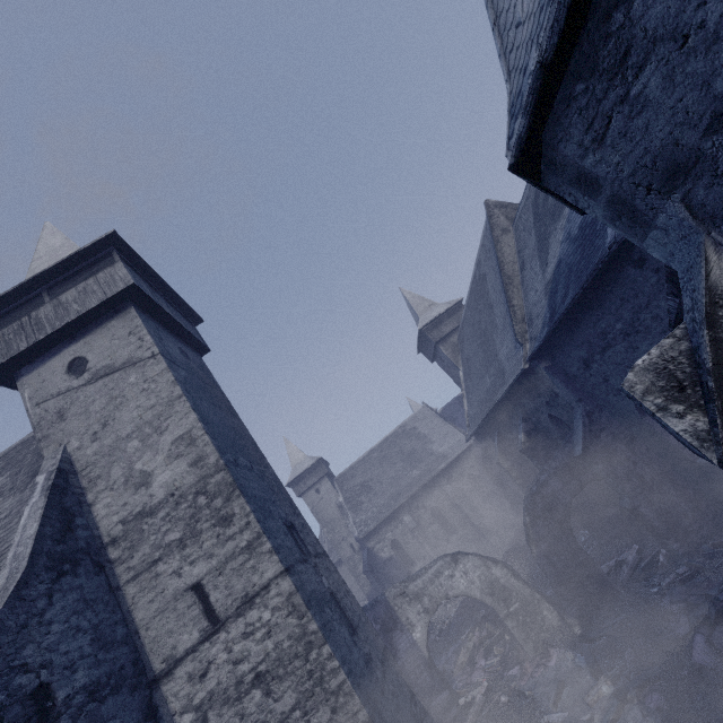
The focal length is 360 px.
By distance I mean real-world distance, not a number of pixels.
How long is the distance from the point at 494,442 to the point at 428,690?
13.2 metres

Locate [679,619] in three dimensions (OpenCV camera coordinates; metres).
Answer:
(7.53, 6.11, 8.55)

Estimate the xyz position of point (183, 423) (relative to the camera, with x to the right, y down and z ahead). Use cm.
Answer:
(-367, 127, 745)

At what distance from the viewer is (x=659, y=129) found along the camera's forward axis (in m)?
2.36

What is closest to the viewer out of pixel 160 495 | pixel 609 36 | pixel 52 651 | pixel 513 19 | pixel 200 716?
pixel 609 36

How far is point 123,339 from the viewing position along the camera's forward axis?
27.7 feet

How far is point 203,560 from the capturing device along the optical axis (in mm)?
6395

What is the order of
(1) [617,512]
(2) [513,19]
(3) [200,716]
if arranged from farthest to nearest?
(1) [617,512] → (3) [200,716] → (2) [513,19]

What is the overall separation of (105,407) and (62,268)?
3.84 metres

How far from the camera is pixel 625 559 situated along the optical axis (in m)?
12.5

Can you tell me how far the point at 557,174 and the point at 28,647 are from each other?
807 centimetres

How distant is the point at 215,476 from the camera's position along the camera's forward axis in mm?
6949

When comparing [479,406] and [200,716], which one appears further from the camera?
[479,406]

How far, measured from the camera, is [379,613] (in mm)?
13227

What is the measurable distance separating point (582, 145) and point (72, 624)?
8.39 metres

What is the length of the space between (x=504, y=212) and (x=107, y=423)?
16.2 meters

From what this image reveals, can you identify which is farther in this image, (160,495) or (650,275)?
(650,275)

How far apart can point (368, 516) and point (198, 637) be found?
27618mm

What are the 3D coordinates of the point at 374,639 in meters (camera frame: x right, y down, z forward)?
(0.28, 6.11, 7.93)

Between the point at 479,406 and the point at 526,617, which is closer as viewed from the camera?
the point at 526,617

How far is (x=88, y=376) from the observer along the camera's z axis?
8.15m

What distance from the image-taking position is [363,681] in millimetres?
5953

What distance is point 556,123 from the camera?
284 cm
